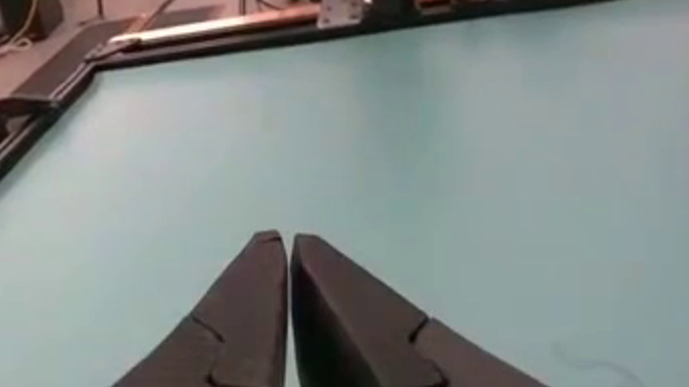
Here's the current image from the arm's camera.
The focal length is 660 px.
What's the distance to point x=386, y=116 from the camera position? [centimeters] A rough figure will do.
62 centimeters
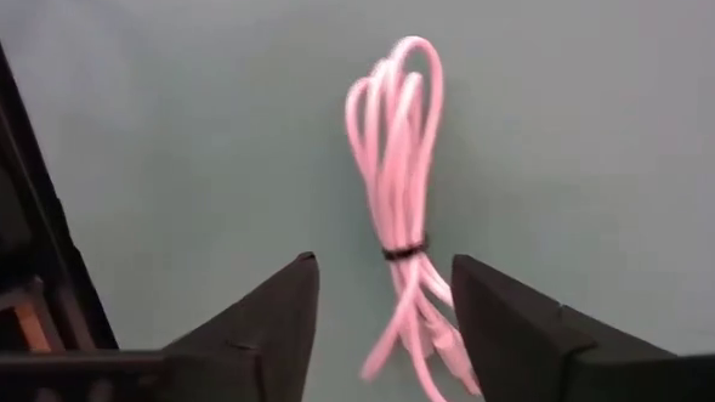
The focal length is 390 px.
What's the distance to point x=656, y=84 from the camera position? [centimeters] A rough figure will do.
13 centimeters
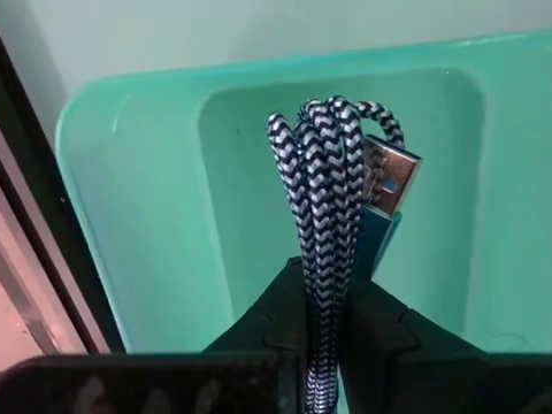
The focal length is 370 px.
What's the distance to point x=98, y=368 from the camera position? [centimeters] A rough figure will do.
3 centimeters
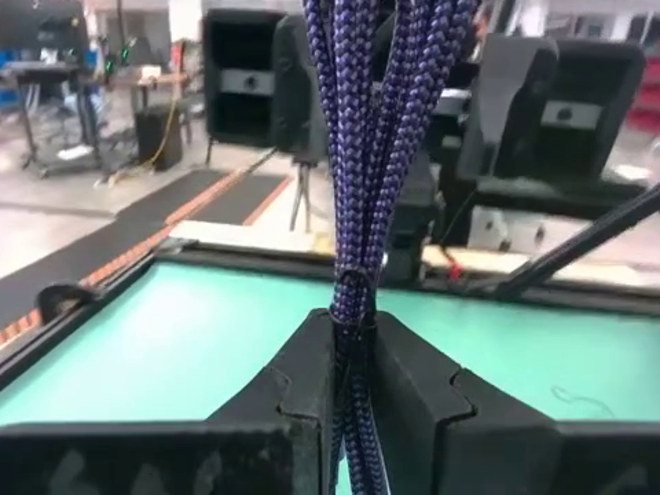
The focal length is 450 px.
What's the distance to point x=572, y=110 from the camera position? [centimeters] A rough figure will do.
18 centimeters
